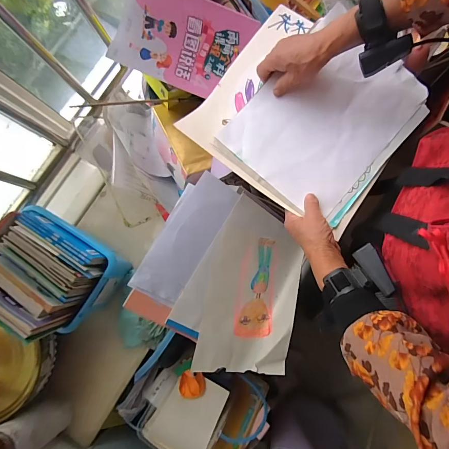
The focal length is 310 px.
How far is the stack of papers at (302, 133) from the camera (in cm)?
53.2
